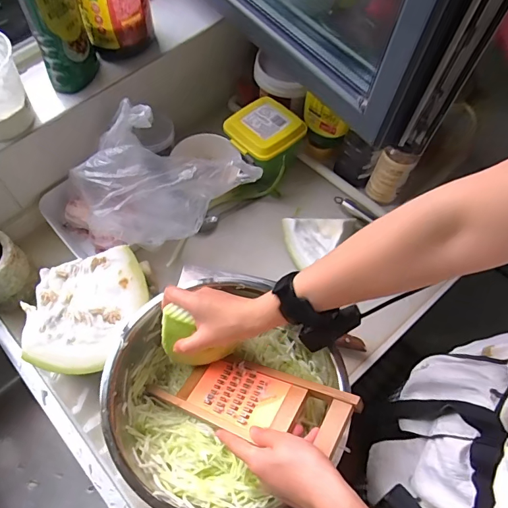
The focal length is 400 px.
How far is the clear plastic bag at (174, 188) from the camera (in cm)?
61.4
